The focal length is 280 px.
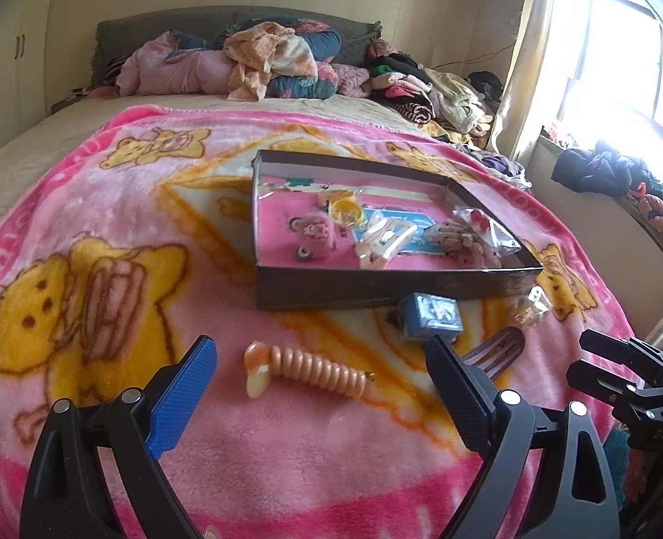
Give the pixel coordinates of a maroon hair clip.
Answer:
[498,350]

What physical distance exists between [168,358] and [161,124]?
576 millimetres

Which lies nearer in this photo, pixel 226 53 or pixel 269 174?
pixel 269 174

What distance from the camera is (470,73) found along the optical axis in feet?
5.22

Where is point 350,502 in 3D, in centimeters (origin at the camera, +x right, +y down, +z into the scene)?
(1.2, 12.4, 11.0)

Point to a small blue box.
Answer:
(431, 316)

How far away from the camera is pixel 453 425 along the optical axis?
0.15 metres

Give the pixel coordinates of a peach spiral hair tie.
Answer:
(315, 368)

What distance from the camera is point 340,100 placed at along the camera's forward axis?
122.7 centimetres

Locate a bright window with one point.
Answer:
[627, 68]

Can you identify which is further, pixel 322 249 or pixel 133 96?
pixel 133 96

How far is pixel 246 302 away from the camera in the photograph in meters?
0.19

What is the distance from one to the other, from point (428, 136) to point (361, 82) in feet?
2.71

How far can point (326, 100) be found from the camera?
1108 millimetres

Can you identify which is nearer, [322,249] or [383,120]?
[322,249]

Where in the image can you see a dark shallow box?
(365, 289)

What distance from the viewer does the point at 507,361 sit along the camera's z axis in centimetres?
19.5

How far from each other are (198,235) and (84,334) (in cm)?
13.7

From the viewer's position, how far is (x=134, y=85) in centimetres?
92.3

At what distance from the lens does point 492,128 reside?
1473 mm

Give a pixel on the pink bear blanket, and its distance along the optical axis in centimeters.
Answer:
(117, 213), 23.5 centimeters

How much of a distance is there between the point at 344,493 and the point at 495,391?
100 millimetres

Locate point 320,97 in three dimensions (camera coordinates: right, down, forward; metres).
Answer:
(-0.044, -0.797, 1.120)
